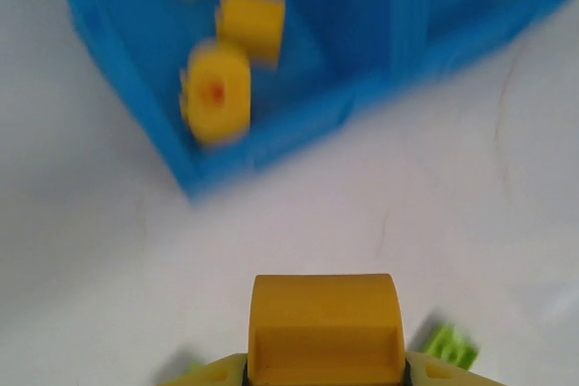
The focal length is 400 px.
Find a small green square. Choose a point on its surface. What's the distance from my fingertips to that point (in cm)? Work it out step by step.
Where the fingertips would meet: at (327, 375), depth: about 9.4 cm
Small green square: at (448, 345), depth: about 26.7 cm
Forward = object depth - fingertip depth = 26.7 - 9.4 = 17.3 cm
Right of the fingertips: about 8.5 cm
Down from the fingertips: about 4.4 cm
Distance = sqrt(forward^2 + right^2 + down^2) = sqrt(17.3^2 + 8.5^2 + 4.4^2) = 19.8 cm
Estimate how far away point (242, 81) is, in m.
0.249
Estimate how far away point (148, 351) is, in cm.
24.5
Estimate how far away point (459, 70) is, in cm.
31.7
